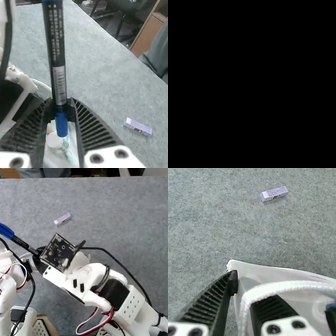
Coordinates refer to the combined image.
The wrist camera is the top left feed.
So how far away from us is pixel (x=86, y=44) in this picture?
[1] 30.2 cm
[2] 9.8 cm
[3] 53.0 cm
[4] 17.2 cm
[3] 53.0 cm

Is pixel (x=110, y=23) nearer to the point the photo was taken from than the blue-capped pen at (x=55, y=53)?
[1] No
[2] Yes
[1] No

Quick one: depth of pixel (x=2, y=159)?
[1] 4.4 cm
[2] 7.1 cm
[2] 7.1 cm

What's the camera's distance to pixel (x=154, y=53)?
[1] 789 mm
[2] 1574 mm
[1] 789 mm

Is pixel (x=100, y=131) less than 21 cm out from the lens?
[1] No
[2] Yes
[2] Yes

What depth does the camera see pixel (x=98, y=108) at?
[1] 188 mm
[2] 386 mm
[2] 386 mm

